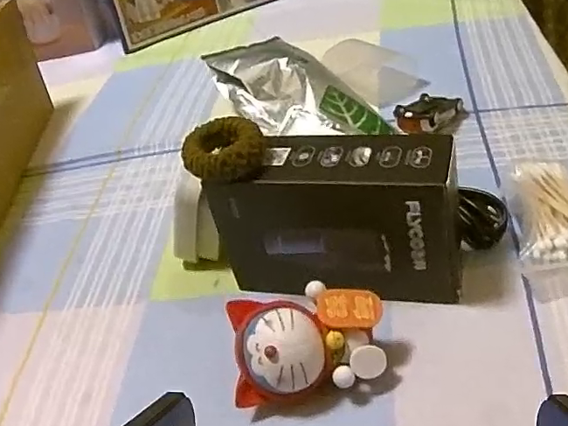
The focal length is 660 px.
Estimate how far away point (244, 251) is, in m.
0.357
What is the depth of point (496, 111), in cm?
49.5
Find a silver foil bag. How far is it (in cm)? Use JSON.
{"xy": [272, 83], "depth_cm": 50.0}
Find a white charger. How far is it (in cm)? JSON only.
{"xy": [193, 224], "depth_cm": 37.4}
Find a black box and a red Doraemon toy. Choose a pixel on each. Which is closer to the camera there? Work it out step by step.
Black box: at (342, 224), depth: about 33.0 cm
Red Doraemon toy: at (301, 341), depth: about 29.4 cm
Depths: 29.4 < 33.0
Answer: red Doraemon toy
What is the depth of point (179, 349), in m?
0.352
